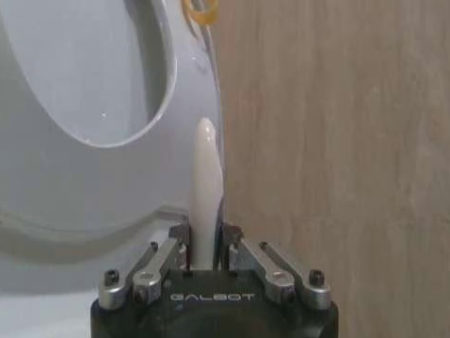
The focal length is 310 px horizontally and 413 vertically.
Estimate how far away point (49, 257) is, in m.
0.289
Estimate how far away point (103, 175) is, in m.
0.308
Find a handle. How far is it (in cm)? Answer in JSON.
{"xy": [206, 183], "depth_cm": 18.3}
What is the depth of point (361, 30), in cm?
62.7
